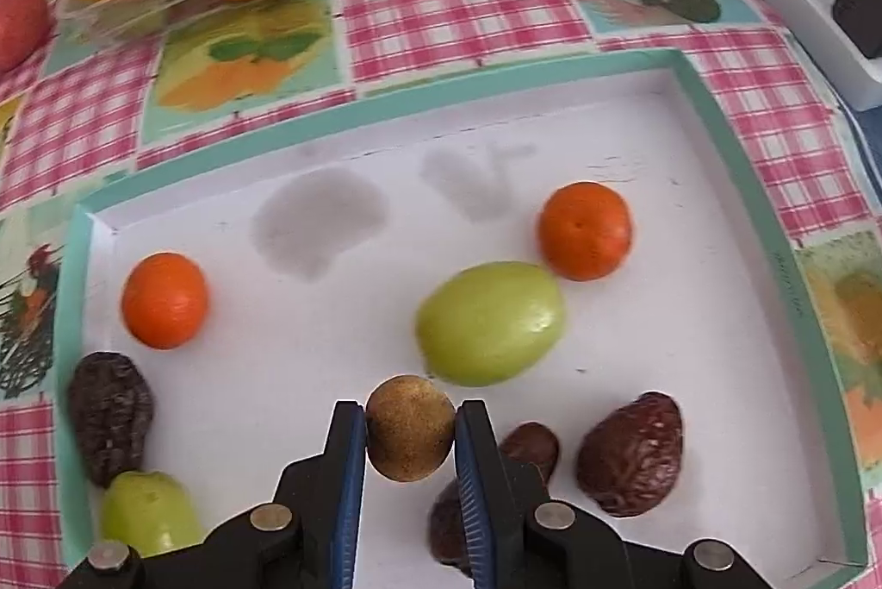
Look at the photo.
Question: How far apart are the tray at pixel (441,177) and the green fruit at pixel (493,316) in real space, point to point? I need it in cm.
Answer: approx. 8 cm

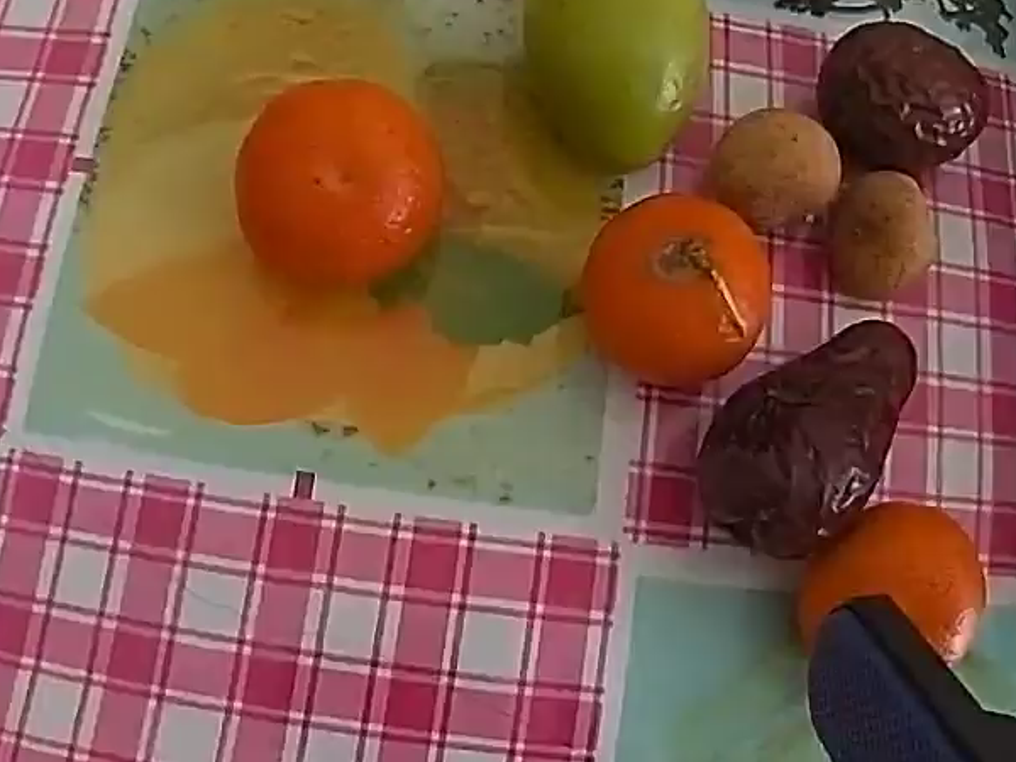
Question: How far apart are the dark wrinkled fruit at pixel (796,446) and the orange at pixel (336,163) in real space, point to point? I need it in cm.
Answer: approx. 9 cm

